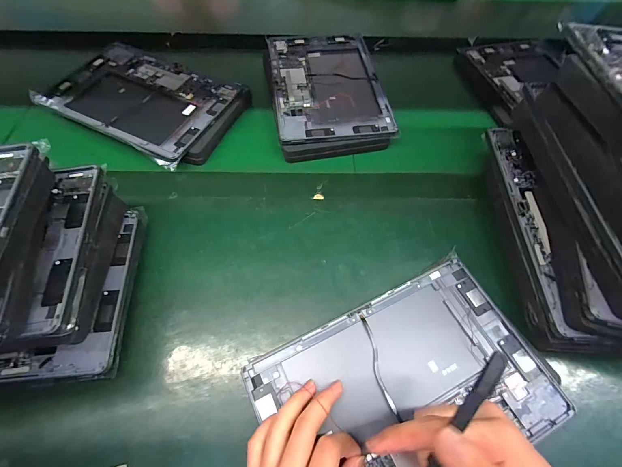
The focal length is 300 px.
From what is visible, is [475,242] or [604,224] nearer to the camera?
[604,224]

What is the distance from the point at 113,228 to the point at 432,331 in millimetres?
358

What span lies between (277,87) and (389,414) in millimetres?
460

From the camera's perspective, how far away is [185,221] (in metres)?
0.38

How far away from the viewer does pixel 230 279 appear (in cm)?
34.3

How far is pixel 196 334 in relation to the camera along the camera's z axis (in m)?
0.31

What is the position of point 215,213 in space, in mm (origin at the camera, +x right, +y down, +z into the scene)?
(-121, -25, 381)

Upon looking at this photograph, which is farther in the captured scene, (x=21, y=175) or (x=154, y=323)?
(x=154, y=323)

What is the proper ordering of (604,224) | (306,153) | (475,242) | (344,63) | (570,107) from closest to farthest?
(604,224) < (570,107) < (475,242) < (306,153) < (344,63)

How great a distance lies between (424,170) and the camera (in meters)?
0.44

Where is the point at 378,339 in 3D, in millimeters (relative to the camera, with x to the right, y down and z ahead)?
(68, 107, 305)

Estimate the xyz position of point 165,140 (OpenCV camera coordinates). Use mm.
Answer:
(-200, -127, 414)

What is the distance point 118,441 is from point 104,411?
2.9 cm

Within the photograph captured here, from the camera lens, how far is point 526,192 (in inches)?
13.95

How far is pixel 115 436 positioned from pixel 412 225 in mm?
382

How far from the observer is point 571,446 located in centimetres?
27.3

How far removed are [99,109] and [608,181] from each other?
625 mm

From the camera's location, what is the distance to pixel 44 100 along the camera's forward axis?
0.44 meters

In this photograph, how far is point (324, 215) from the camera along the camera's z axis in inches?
15.13

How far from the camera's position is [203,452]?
26.8 cm

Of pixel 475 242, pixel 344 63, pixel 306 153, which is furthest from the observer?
pixel 344 63

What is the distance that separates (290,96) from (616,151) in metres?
0.39

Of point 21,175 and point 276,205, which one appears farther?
point 276,205
